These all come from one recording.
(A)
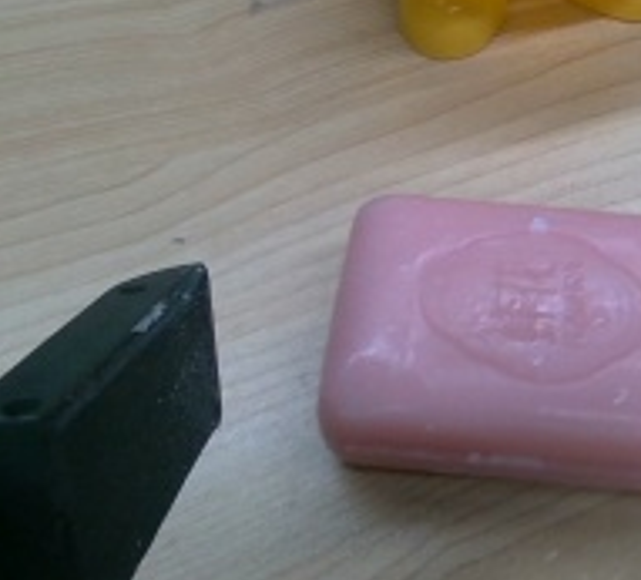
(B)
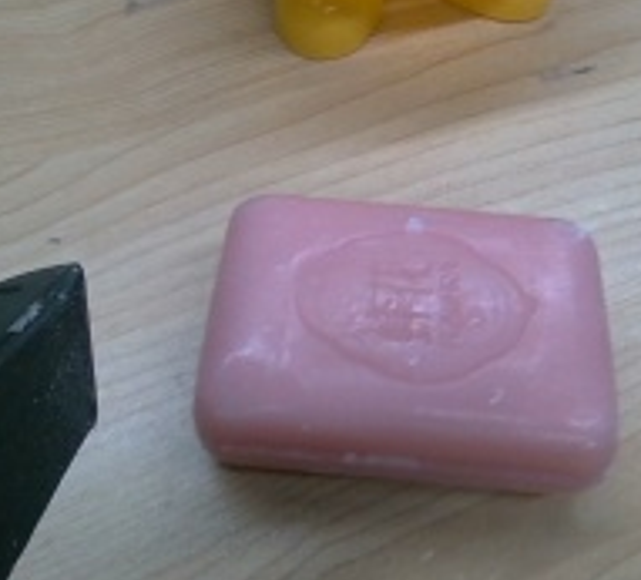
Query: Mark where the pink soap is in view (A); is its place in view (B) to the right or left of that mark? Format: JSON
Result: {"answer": "left"}
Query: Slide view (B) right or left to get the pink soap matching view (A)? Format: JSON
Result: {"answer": "right"}
